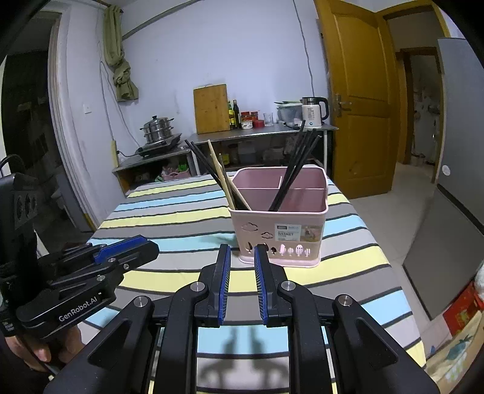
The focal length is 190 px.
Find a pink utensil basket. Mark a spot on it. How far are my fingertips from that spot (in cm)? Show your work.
Where the fingertips would meet: pixel (242, 254), depth ≈ 12.9 cm
Pink utensil basket: pixel (291, 233), depth ≈ 26.2 cm
Forward = object depth − fingertip depth = 26.2 − 12.9 = 13.3 cm
Right of the fingertips ≈ 7.3 cm
Down from the fingertips ≈ 0.7 cm
Total distance = √(forward² + right² + down²) = √(13.3² + 7.3² + 0.7²) = 15.2 cm
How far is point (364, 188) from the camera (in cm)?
156.6
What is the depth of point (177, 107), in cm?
152.5
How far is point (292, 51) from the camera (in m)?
1.24
